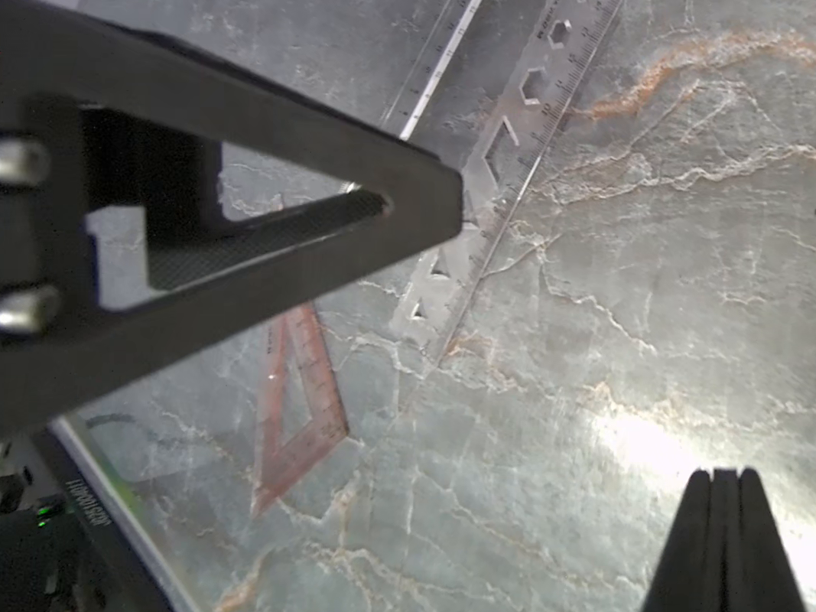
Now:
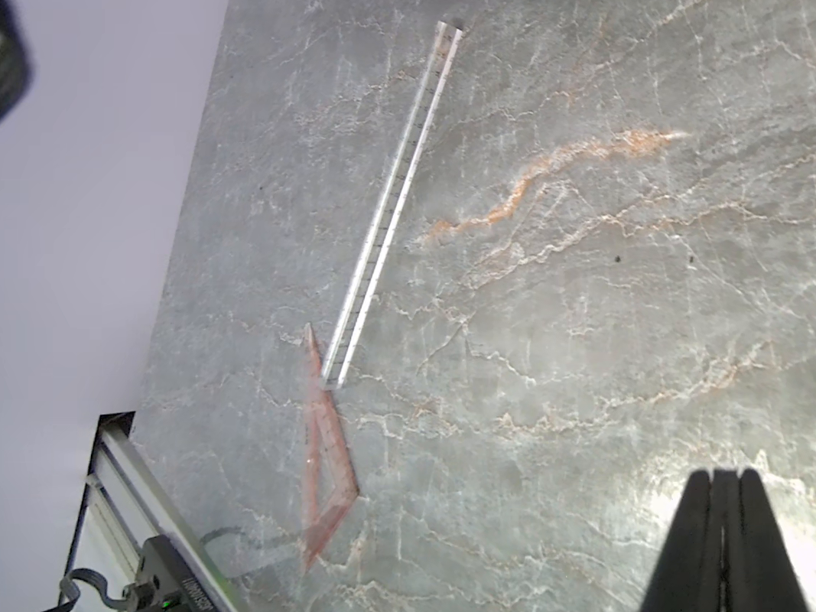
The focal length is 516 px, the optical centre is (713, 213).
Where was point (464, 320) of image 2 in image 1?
[540, 243]
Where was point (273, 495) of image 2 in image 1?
[211, 406]
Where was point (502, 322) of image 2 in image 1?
[606, 259]
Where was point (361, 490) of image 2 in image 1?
[351, 430]
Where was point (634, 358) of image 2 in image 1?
out of view
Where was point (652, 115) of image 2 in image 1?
out of view
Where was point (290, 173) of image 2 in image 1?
out of view
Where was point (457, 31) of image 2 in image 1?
out of view
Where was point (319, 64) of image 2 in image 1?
out of view
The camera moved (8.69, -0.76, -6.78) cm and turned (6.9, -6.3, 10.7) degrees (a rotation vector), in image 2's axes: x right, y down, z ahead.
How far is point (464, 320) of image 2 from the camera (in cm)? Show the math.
Match in image 1: (540, 243)
Lens distortion: small
With the camera's turn undone = (540, 243) rotated by (-6.9, 6.3, -10.7) degrees = (613, 330)
Parallax in x = 613 - 464 = 149 px
Pixels from centre = 613 - 713 = -100 px
Depth = (focal length * move right - pixels from centre * move ahead) / parallax = (516 * 8.69 - (-100) * (-6.78)) / 149 = (4484.04 - 678) / 149 = 3806.04 / 149 = 25.5 cm
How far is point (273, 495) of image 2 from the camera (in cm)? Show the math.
Match in image 1: (211, 406)
Lens distortion: small, but non-square pixels can throw off triangulation
Depth by eye ≈ 32.7 cm
